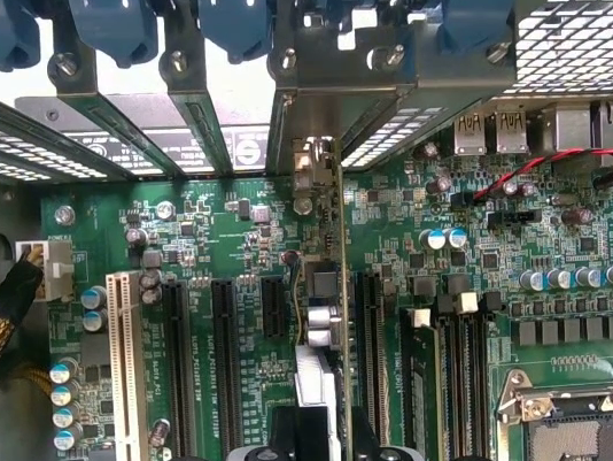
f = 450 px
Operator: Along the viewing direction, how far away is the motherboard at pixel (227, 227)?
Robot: It's roughly 19.2 centimetres from the lens.
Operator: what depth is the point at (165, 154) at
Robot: Roughly 14.9 centimetres from the viewpoint.
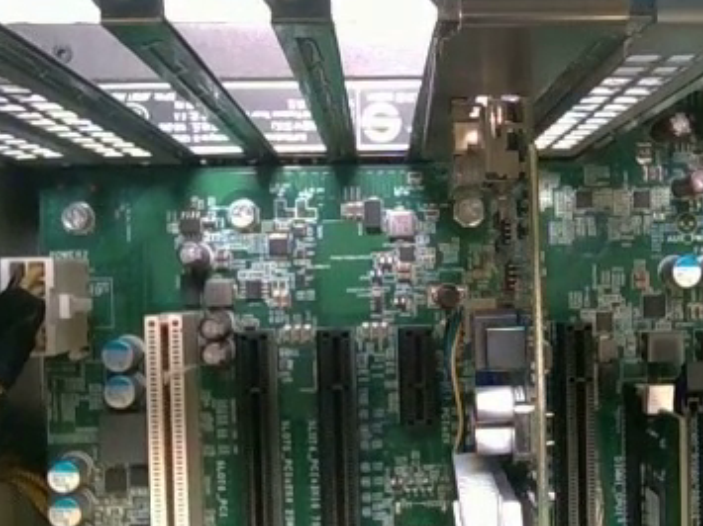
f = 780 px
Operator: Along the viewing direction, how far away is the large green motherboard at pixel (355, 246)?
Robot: It's roughly 20.5 centimetres from the lens.
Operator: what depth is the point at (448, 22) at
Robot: Roughly 9.9 centimetres from the viewpoint.
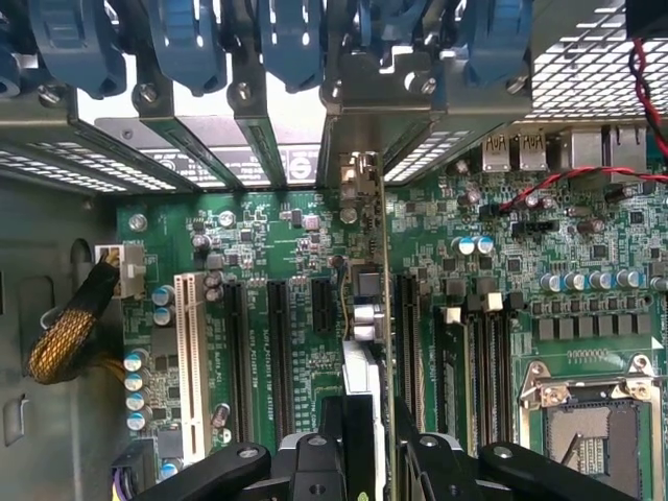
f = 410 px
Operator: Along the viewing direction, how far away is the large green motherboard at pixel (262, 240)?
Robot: It's roughly 19.8 centimetres from the lens.
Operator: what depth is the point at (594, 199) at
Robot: Roughly 20.9 centimetres from the viewpoint.
